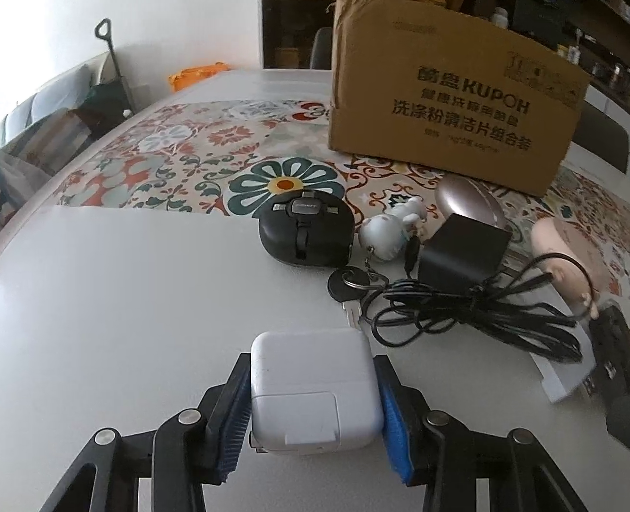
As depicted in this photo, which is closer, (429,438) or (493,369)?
(429,438)

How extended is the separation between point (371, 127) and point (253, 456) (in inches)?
9.69

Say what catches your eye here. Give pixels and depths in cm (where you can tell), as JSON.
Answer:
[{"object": "white charger", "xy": [312, 389], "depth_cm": 8.8}, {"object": "black cable", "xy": [467, 316]}]

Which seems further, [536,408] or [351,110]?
[351,110]

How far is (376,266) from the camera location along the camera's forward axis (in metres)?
0.168

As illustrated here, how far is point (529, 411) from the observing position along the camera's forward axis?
10.6 cm

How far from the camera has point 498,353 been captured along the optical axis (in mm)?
131

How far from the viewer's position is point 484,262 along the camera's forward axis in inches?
5.23

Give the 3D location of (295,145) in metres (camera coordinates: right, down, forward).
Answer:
(-0.019, -0.111, 0.283)

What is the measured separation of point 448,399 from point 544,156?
25.3cm

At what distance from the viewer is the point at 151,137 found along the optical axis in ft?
1.062

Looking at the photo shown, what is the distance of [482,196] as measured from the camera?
184 mm

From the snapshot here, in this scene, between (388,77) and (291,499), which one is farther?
(388,77)

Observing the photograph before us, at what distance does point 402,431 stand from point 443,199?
16.4cm

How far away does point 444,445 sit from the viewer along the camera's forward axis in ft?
0.189

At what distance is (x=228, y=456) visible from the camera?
0.063 m

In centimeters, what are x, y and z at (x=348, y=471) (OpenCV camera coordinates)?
(1.3, 8.4, 9.4)

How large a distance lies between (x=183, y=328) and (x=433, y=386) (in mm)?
126
